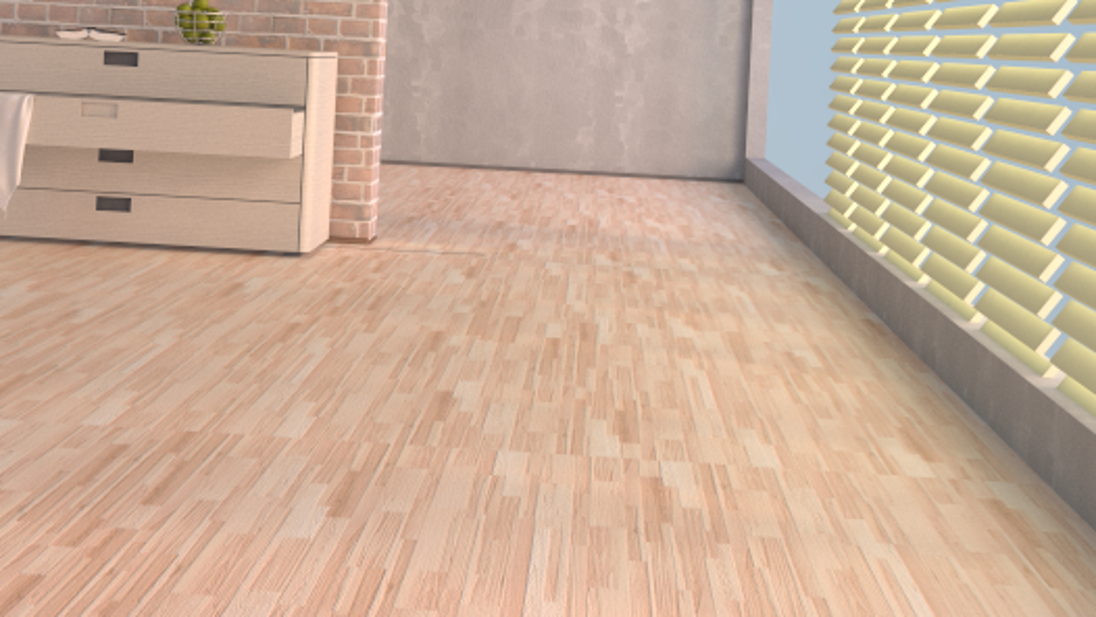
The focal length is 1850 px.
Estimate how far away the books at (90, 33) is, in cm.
568.4
